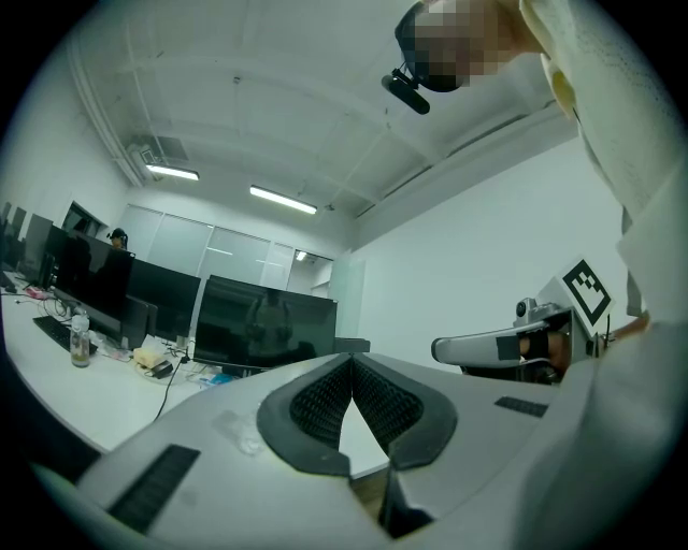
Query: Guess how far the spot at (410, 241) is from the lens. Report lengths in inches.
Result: 81.2in
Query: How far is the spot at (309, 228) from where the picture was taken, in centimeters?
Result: 338.3cm
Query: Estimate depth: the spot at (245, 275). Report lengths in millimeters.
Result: 2676mm
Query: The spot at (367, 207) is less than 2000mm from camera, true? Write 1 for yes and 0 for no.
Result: 0
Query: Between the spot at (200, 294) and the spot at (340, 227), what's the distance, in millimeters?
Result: 3172mm
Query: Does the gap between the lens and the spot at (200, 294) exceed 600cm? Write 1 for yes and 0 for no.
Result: 0
